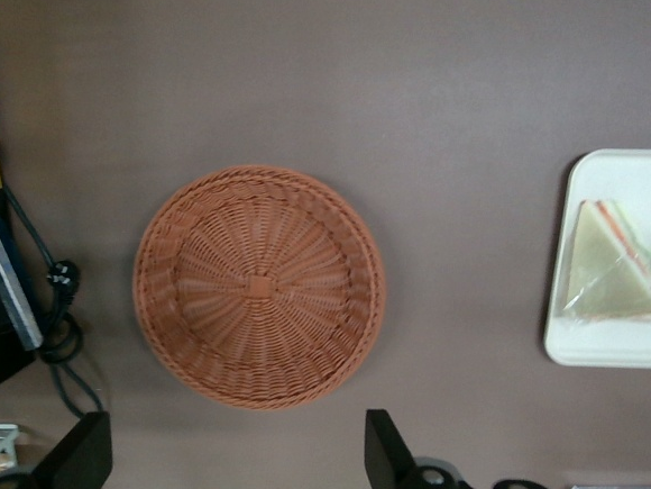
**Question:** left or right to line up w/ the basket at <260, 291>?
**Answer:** left

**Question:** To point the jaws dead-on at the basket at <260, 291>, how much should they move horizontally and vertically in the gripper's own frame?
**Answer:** left 2.9 centimeters and down 4.0 centimeters

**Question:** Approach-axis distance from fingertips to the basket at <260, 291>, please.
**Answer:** 39.0 centimeters

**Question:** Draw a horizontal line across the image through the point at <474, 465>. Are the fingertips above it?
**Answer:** yes

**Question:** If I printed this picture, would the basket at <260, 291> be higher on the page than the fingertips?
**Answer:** yes

